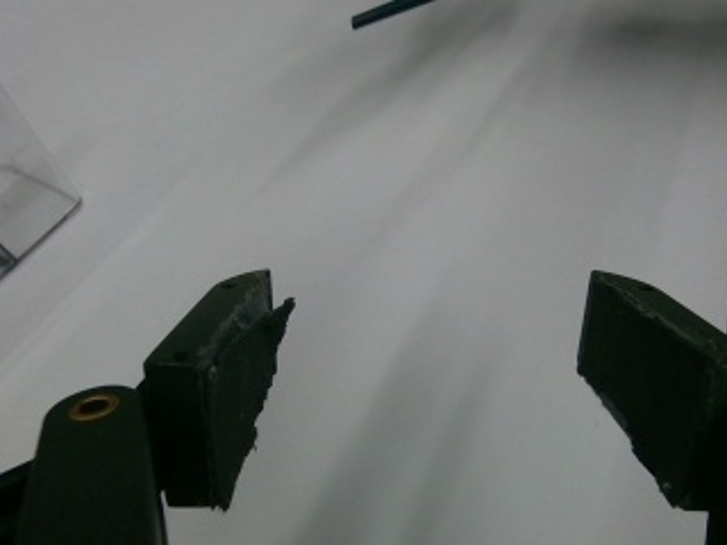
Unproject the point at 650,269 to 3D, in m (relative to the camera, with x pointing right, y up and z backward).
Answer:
(0.142, 0.002, -0.236)

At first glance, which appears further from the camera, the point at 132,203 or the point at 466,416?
the point at 132,203

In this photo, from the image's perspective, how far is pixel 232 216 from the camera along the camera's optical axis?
25.2 cm

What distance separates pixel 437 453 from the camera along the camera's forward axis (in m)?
0.19

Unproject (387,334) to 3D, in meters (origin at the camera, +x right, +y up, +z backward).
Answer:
(0.011, -0.028, -0.218)

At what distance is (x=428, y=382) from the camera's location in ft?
0.68

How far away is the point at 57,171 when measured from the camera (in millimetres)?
238

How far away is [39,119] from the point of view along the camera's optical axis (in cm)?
29.0

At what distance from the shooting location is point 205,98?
0.30 m

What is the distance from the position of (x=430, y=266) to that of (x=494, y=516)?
110mm

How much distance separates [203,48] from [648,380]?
333 mm

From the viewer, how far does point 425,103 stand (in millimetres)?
298

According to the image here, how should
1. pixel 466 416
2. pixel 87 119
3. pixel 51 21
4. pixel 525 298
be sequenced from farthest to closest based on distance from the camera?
pixel 51 21 > pixel 87 119 > pixel 525 298 > pixel 466 416

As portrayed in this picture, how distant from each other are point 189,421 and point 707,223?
277 millimetres

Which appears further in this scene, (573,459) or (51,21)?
(51,21)

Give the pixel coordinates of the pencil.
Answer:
[394,12]

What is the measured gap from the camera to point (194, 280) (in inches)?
9.15

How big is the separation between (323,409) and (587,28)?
0.32 metres
